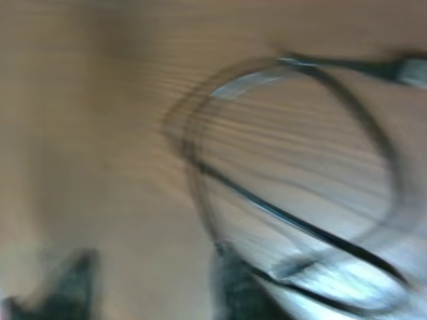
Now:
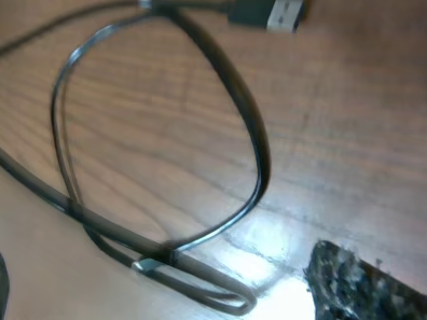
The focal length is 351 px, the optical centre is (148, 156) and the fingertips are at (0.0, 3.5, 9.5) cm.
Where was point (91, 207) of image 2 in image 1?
[221, 224]
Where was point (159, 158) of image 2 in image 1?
[289, 184]
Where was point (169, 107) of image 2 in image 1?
[305, 143]
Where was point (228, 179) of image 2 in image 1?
[358, 202]
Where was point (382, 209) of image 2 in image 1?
out of view
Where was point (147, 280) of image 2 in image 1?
[276, 289]
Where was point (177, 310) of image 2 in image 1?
[308, 316]
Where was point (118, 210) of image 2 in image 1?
[248, 227]
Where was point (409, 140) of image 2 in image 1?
out of view
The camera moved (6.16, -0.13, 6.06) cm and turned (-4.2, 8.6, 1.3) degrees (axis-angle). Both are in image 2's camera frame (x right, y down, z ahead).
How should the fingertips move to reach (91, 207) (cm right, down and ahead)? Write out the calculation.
Same point in image 1: (221, 224)
Lens distortion: small
With the camera's turn undone = (221, 224) rotated by (4.2, -8.6, -1.3) degrees = (168, 195)
Parallax in x = 168 - 91 = 77 px
Pixels from centre = 168 - 148 = 20 px
Depth = (focal length * move right - pixels from centre * move ahead) / parallax = (351 * 6.16 - 20 * 6.06) / 77 = (2162.16 - 121.2) / 77 = 2040.96 / 77 = 26.5 cm
Right of the camera = (x - centre x) * depth / focal length = (91 - 148) * 26.5 / 351 = -4.3 cm
Down from the camera = (y - centre y) * depth / focal length = (207 - 156) * 26.5 / 351 = 3.9 cm
From the fingertips = (right, down, depth) - fingertips = (-4.3, 3.9, 26.5) - (0.0, 3.5, 9.5) = (-4.3, 0.4, 17.0) cm
Is that point where the fingertips would close? no
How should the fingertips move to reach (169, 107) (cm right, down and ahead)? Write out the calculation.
Same point in image 1: (305, 143)
Lens distortion: small
With the camera's turn undone = (305, 143) rotated by (4.2, -8.6, -1.3) degrees = (245, 116)
Parallax in x = 245 - 169 = 76 px
Pixels from centre = 245 - 148 = 97 px
Depth = (focal length * move right - pixels from centre * move ahead) / parallax = (351 * 6.16 - 97 * 6.06) / 76 = (2162.16 - 587.82) / 76 = 1574.34 / 76 = 20.7 cm
Right of the camera = (x - centre x) * depth / focal length = (169 - 148) * 20.7 / 351 = 1.2 cm
Down from the camera = (y - centre y) * depth / focal length = (107 - 156) * 20.7 / 351 = -2.9 cm
From the fingertips = (right, down, depth) - fingertips = (1.2, -2.9, 20.7) - (0.0, 3.5, 9.5) = (1.2, -6.4, 11.2) cm
Is that point where the fingertips would close? no
